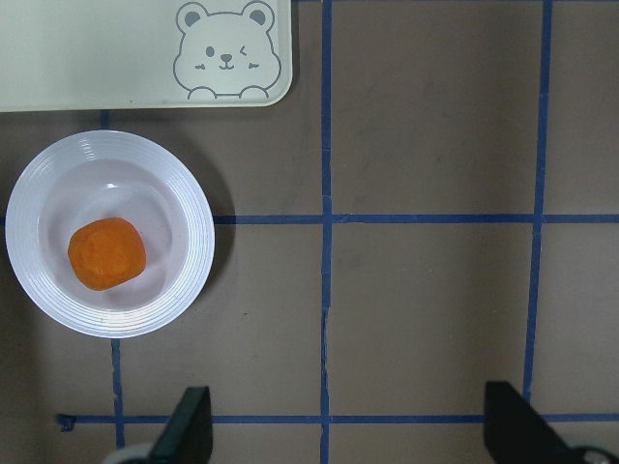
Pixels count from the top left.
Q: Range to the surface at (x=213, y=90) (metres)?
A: Approximately 0.481 m.
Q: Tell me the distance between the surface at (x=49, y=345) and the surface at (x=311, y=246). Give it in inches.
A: About 12.8 in, straight-line.
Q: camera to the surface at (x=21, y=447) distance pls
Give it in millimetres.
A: Depth: 531 mm.
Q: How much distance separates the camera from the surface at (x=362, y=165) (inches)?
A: The surface at (x=362, y=165) sits about 19.4 in away.
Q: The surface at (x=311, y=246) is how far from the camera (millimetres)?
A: It's about 504 mm away.
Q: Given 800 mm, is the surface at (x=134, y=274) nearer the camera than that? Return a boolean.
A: true
